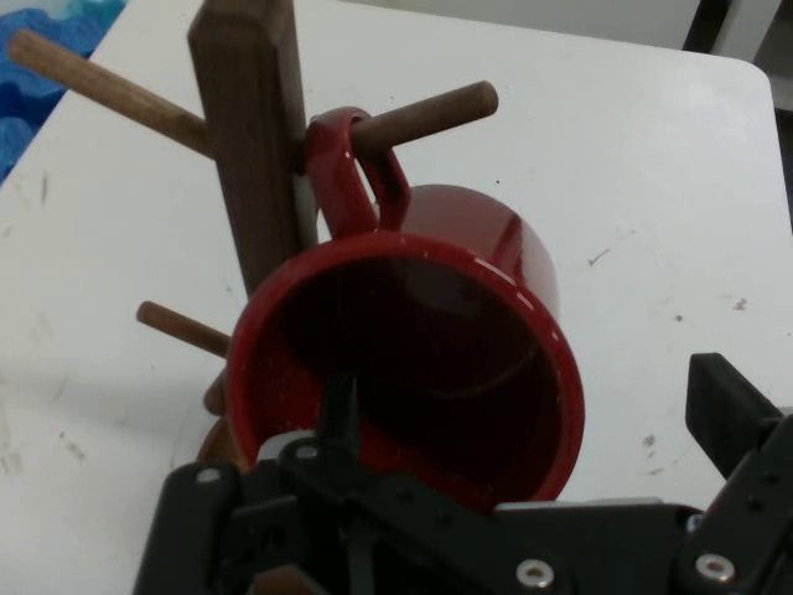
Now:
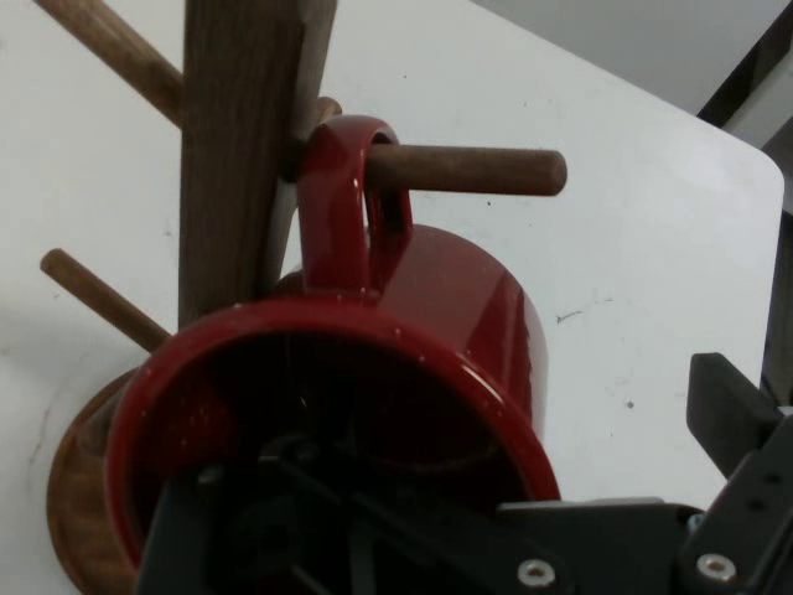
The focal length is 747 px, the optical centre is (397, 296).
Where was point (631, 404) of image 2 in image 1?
[680, 317]
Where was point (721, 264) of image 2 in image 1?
[729, 170]
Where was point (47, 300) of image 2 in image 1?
[145, 372]
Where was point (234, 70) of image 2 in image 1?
[237, 96]
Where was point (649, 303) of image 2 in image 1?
[671, 224]
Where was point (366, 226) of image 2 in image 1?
[366, 185]
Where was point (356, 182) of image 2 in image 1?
[347, 154]
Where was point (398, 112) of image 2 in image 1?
hidden
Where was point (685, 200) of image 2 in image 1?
[679, 124]
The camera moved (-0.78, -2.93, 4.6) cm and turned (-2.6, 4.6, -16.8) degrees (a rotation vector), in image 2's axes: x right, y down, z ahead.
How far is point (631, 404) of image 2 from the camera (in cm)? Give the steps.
In image 1: (680, 317)
Lens distortion: small
With the camera's turn undone = (680, 317) rotated by (2.6, -4.6, 16.8) degrees = (601, 353)
Disparity in y = 353 − 404 = -51 px
Pixels from centre = 353 − 296 = 57 px
Depth = (focal length × move down − pixels from centre × move ahead) ÷ disparity = (747 × (-2.93) − 57 × 4.6) ÷ (-51) = (-2188.71 − 262.2) ÷ (-51) = -2450.91 ÷ (-51) = 48.1 cm
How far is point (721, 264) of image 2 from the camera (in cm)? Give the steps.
In image 1: (729, 170)
Lens distortion: small
With the camera's turn undone = (729, 170) rotated by (2.6, -4.6, 16.8) degrees = (688, 230)
Disparity in y = 230 − 264 = -34 px
Pixels from centre = 230 − 296 = -66 px
Depth = (focal length × move down − pixels from centre × move ahead) ÷ disparity = (747 × (-2.93) − (-66) × 4.6) ÷ (-34) = (-2188.71 − (-303.6)) ÷ (-34) = -1885.11 ÷ (-34) = 55.4 cm
